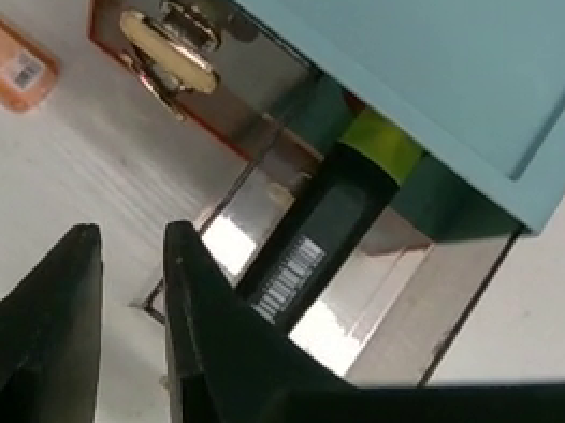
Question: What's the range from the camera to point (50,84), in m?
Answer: 0.365 m

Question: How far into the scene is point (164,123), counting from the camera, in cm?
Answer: 38.6 cm

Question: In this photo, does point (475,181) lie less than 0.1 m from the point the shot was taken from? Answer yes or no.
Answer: No

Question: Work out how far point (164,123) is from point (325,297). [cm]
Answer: 10.8 cm

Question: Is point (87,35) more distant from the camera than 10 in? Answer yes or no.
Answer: Yes

